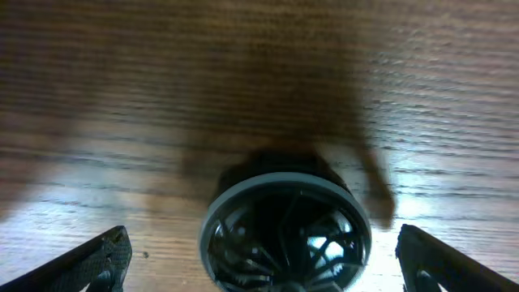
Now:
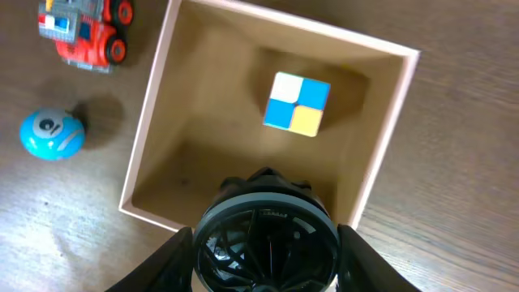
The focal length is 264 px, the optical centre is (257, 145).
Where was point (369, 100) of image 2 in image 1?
out of view
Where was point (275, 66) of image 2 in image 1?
out of view
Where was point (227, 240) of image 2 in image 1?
moved
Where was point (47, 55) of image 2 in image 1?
out of view
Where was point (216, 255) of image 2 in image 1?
moved
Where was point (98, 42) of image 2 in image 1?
out of view
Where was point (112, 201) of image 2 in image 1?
out of view
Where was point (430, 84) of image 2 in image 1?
out of view
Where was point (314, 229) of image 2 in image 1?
on the gripper
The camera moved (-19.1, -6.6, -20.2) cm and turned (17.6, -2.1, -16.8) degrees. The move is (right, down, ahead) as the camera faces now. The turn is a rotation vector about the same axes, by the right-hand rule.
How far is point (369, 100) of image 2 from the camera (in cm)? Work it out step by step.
Same point in image 1: out of view, so can't triangulate
Depth ≈ 26.2 cm
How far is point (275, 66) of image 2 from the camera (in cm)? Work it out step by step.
Same point in image 1: out of view, so can't triangulate
Depth ≈ 29.4 cm
